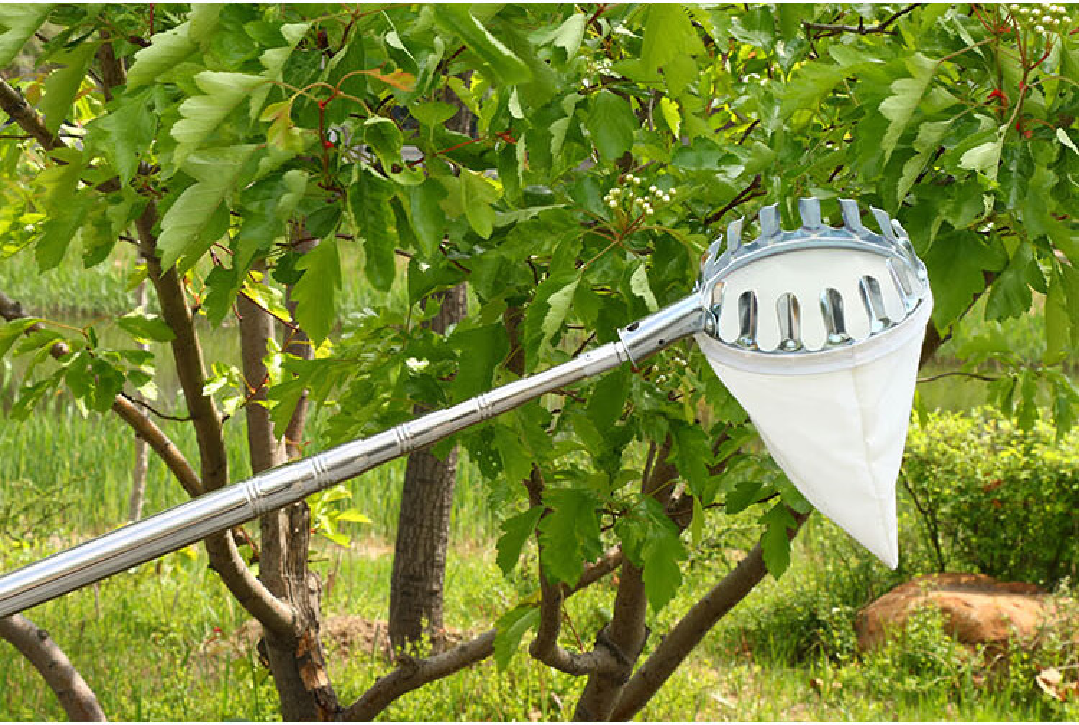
<question>what is distance of the rock at (960, 609) to the camera
1. 4.10 m 2. 8.24 m</question>
<answer>1. 4.10 m</answer>
<question>distance camera the tree trunk at (425, 501)
1. 11.73 m 2. 6.77 m 3. 2.25 m 4. 3.90 m</question>
<answer>4. 3.90 m</answer>
<question>Is the point at (147, 110) farther from the camera than the thin branch at (694, 629), or is it the other way around?
1. the thin branch at (694, 629) 2. the point at (147, 110)</question>
<answer>1. the thin branch at (694, 629)</answer>
